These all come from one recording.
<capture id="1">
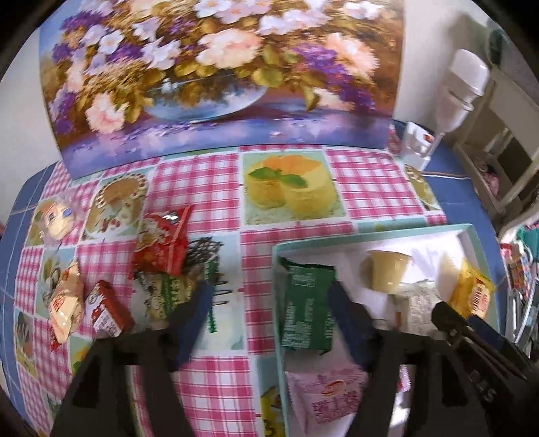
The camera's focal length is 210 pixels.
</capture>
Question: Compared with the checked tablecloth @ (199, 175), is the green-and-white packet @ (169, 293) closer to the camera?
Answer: yes

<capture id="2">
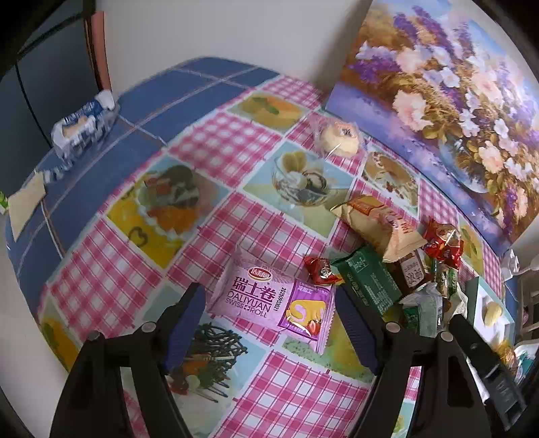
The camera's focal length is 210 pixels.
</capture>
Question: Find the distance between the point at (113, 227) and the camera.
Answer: It's 19 centimetres away.

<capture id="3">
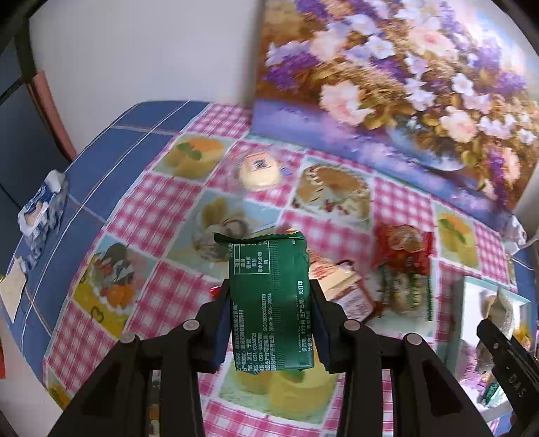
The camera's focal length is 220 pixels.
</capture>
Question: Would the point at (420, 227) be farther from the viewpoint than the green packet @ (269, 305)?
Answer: yes

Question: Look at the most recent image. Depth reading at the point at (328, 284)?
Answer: Somewhere near 18 centimetres.

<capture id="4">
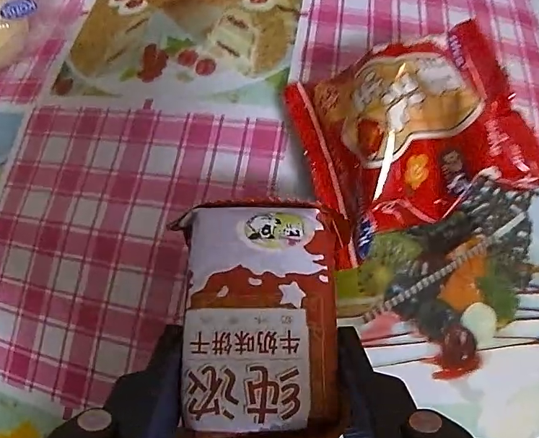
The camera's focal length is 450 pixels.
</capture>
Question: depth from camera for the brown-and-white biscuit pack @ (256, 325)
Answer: It's about 11 centimetres away.

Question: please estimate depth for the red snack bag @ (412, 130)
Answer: I'd estimate 13 centimetres.

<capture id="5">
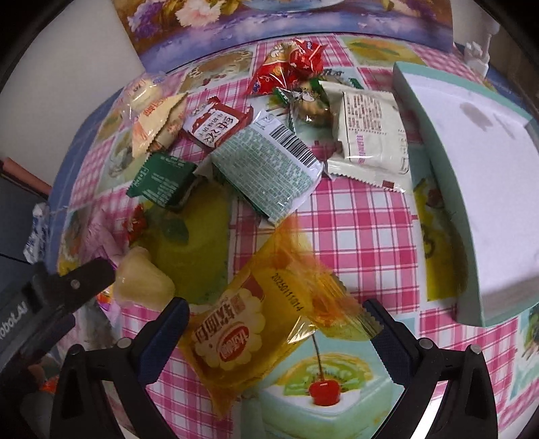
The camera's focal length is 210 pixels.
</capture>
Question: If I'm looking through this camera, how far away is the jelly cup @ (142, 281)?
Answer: It's about 12 centimetres away.

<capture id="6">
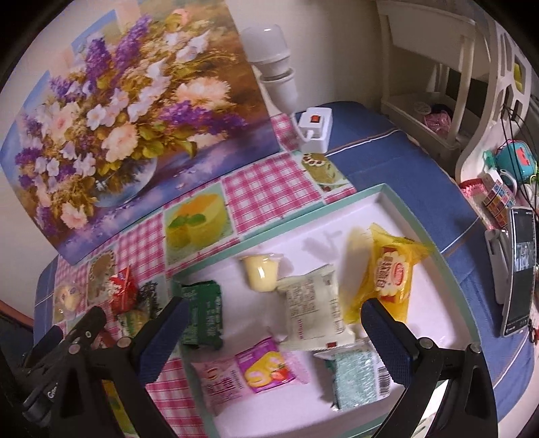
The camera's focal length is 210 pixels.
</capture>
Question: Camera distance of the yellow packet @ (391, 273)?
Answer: Somewhere near 16 centimetres.

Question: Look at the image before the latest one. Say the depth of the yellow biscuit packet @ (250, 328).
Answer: It's roughly 8 centimetres from the lens.

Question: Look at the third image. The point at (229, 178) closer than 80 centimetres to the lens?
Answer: yes

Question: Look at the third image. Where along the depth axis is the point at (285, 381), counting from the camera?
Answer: About 17 centimetres from the camera.

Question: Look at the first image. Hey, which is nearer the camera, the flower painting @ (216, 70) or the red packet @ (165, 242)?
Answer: Going with the red packet.

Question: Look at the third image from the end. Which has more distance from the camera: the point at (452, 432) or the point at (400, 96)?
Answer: The point at (400, 96), by depth.

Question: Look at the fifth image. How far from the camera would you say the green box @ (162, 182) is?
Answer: Maybe 14 centimetres.

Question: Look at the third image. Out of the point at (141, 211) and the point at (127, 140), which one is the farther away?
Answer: The point at (127, 140) is deeper.

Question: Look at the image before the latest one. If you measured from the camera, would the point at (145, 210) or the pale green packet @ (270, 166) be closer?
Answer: Should be the pale green packet @ (270, 166).

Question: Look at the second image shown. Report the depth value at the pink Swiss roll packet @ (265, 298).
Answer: That's 15 centimetres.

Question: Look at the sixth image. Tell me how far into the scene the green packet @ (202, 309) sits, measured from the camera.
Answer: That's 20 centimetres.

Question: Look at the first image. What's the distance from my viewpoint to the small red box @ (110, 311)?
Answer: Close to 15 centimetres.

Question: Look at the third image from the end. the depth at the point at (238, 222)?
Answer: Roughly 12 centimetres from the viewpoint.

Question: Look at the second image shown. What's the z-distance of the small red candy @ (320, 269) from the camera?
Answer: Depth: 19 centimetres.

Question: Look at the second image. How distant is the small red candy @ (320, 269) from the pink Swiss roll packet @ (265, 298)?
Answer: Roughly 6 centimetres in a straight line.

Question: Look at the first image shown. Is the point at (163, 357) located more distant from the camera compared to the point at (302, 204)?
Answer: no

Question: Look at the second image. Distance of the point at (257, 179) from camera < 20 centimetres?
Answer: no

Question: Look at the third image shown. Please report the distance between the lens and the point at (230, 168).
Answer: The depth is 33 centimetres.

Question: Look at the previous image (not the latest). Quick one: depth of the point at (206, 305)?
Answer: Close to 14 centimetres.

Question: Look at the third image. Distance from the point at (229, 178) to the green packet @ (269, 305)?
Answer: Straight line: 25 centimetres.

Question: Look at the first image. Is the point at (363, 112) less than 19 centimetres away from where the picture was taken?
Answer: no

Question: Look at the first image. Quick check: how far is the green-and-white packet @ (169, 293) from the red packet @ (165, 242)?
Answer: It comes to 5 centimetres.

